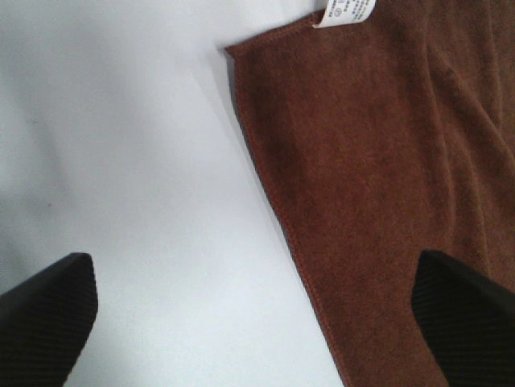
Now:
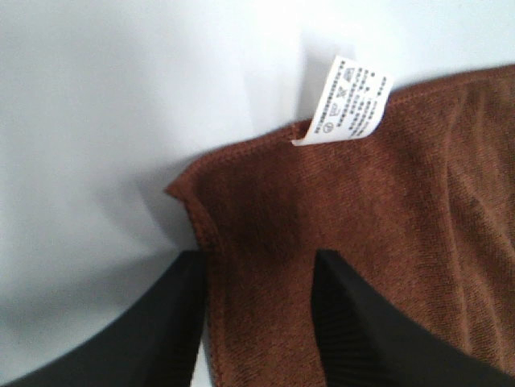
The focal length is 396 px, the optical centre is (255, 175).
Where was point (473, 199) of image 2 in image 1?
[449, 69]
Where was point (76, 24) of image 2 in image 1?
out of view
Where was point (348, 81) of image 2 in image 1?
out of view
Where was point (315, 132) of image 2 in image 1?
[329, 16]
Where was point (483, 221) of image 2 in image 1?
[457, 86]
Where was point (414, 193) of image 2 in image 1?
[402, 64]
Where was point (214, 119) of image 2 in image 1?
[259, 10]
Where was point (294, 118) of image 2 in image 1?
[313, 8]
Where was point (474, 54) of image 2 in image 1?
out of view
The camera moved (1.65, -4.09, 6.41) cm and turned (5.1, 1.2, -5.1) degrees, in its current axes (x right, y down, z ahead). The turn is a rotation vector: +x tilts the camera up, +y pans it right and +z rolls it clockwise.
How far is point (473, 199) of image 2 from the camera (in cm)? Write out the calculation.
In image 1: (449, 69)
Lens distortion: small
With the camera's turn undone = (449, 69) rotated by (-5.1, -1.2, 5.1) degrees = (442, 123)
Shift in y = 123 - 199 = -76 px
Pixels from centre = 123 - 175 = -52 px
Depth = (focal length · move down - pixels from centre · move ahead) / shift = (396 · (-4.09) - (-52) · 6.41) / (-76) = (-1619.64 - (-333.32)) / (-76) = -1286.32 / (-76) = 16.9 cm
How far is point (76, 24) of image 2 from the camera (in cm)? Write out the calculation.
In image 1: out of view, so can't triangulate
Depth ≈ 10.5 cm
